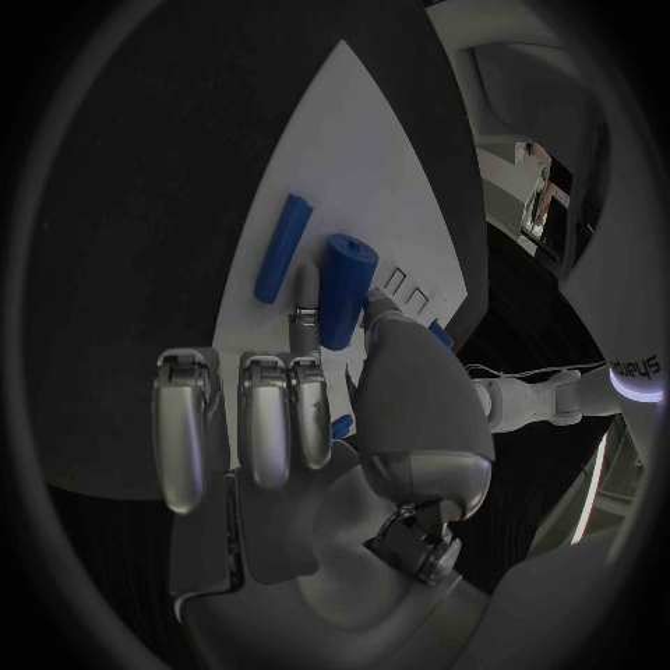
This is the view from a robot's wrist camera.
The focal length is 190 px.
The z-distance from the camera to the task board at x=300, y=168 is 8.5 centimetres.
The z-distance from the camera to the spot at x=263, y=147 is 7.2 centimetres.
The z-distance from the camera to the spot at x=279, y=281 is 10.1 centimetres.
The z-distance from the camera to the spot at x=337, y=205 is 10.7 centimetres.
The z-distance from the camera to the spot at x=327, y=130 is 7.8 centimetres.
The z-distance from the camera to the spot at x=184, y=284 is 8.9 centimetres.
